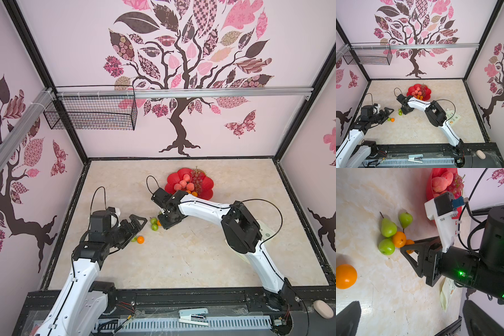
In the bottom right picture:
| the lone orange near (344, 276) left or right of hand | left |
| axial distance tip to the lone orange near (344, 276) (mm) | 54 |
